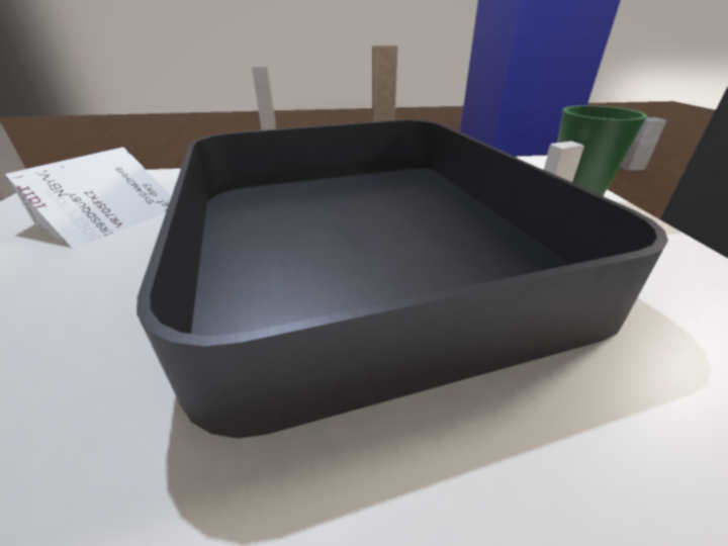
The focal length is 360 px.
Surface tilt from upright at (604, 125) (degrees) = 7
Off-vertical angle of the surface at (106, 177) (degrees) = 60
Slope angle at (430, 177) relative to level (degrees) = 0
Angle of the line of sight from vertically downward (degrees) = 56
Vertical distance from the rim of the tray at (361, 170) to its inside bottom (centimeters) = 5.3
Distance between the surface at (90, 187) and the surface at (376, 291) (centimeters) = 29.4
